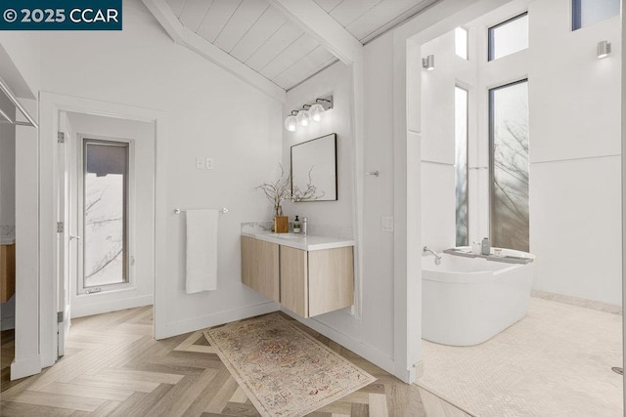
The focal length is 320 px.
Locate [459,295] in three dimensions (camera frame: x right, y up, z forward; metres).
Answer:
(1.20, -0.71, 2.62)

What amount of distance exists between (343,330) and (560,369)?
1.54m

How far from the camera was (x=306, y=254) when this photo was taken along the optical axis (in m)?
2.25

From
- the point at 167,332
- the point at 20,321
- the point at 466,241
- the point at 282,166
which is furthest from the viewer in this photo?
the point at 466,241

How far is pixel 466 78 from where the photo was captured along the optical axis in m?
4.28

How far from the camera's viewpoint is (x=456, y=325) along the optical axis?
262 centimetres

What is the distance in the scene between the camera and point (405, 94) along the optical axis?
208 cm

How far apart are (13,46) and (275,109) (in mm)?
2113

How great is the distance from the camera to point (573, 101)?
3609mm

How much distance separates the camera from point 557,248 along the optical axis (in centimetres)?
379

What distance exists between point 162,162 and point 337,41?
175 centimetres

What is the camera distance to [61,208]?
2490 millimetres

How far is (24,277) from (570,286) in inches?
204

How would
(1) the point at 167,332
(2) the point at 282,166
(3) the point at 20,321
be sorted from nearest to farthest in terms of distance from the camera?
(3) the point at 20,321 → (1) the point at 167,332 → (2) the point at 282,166

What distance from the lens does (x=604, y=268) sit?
343 centimetres

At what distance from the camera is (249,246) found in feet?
9.96

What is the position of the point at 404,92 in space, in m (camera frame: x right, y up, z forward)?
(0.60, 0.76, 2.08)

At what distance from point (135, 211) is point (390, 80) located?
3.11 m

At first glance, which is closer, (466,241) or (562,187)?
(562,187)

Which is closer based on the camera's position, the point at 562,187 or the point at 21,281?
the point at 21,281

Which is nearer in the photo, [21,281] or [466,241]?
[21,281]

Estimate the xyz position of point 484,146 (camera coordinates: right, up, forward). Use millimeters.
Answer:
(2368, 850, 4395)

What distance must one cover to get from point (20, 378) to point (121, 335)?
0.75m
